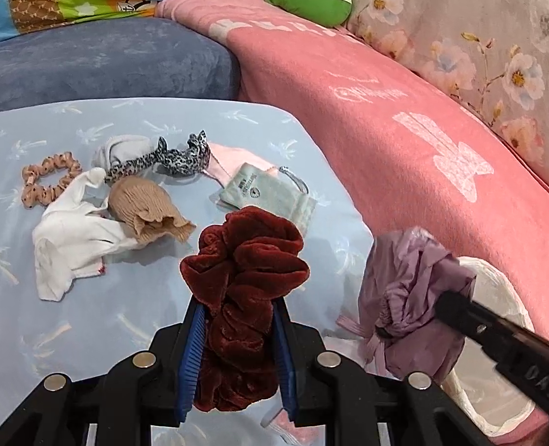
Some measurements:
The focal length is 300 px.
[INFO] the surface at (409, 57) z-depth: 94.0cm
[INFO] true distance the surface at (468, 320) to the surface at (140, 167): 27.4cm
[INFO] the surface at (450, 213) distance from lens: 40.9cm
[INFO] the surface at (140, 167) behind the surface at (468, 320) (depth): 10.5cm
